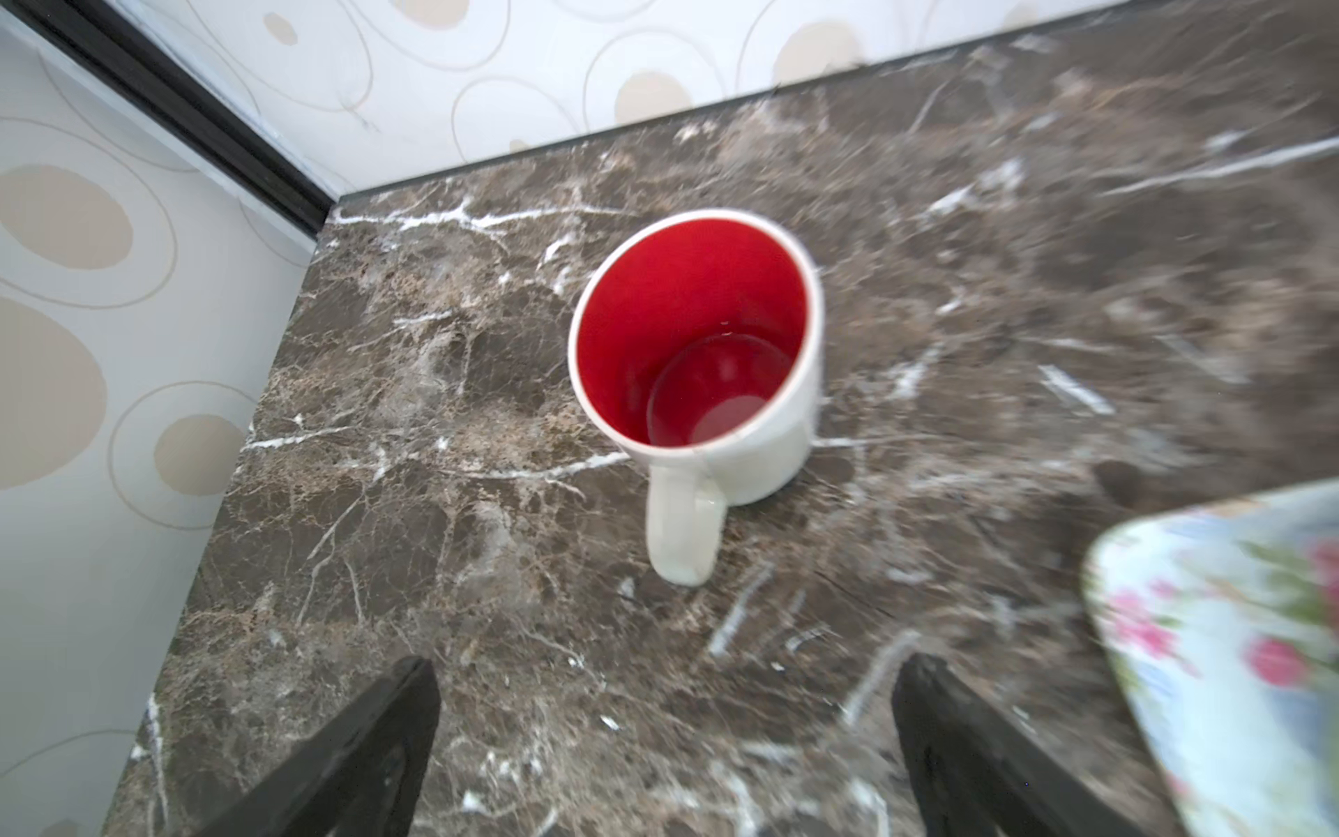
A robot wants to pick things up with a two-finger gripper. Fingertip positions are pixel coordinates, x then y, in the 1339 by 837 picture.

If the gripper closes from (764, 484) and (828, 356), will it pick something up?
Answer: No

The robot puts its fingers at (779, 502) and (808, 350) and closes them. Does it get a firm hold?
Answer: No

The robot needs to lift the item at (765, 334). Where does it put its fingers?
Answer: [[572, 401], [742, 551]]

